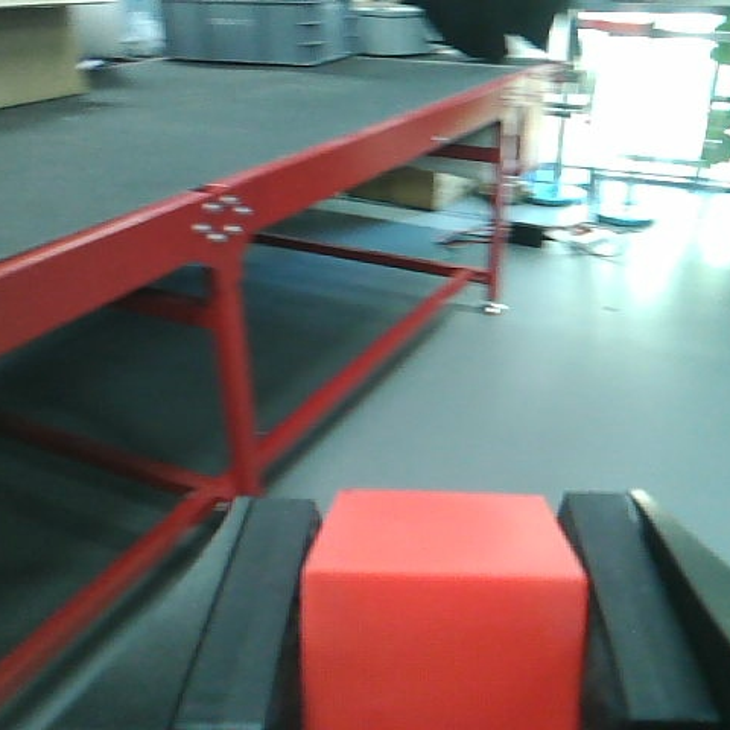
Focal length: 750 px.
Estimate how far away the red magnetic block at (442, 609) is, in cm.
9.0
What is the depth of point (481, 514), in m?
0.104
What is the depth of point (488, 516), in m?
0.104
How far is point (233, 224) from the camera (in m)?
1.041
